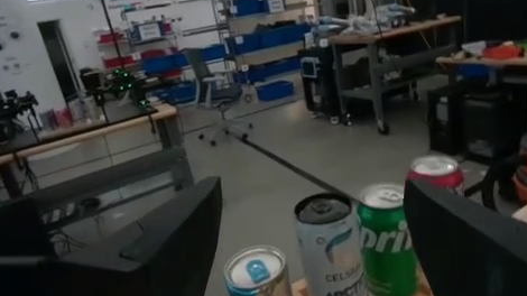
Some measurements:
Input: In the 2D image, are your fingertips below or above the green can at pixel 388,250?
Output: Above.
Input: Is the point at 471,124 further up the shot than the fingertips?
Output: Yes.
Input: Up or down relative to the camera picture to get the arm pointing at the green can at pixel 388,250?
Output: Down.
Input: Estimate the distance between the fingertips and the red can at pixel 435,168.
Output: Approximately 0.367 m.
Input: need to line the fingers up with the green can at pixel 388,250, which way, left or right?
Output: Right.
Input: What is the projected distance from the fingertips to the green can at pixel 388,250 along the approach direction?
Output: Approximately 0.221 m.
